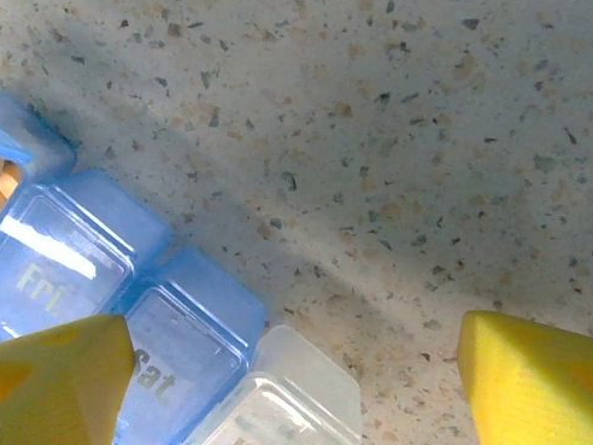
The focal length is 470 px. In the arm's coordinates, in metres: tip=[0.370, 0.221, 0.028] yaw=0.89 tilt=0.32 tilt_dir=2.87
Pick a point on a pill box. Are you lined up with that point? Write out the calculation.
Pill box: at (90, 264)
Going straight down, the gripper lands at: (301, 295)
Gap right in the image ≈ -0.041 m
Gap up in the image ≈ 0.013 m
Image right, in the arm's axes = (cos(yaw), sin(yaw)) = (cos(0.89), sin(0.89)) = (0.629, 0.777)
Image up, in the arm's axes = (-sin(yaw), cos(yaw)) = (-0.777, 0.629)
Move = gap right × image right + gap up × image up = -0.041 × (0.629, 0.777) + 0.013 × (-0.777, 0.629) = (-0.036, -0.024) m
Goal = tip + move = (0.370, 0.221) + (-0.036, -0.024) = (0.334, 0.197) m
Distance to move = √((-0.036)² + (-0.024)²) = 0.043 m
Lined up (within 0.02 m)? 0.043 ≥ 0.02, so no
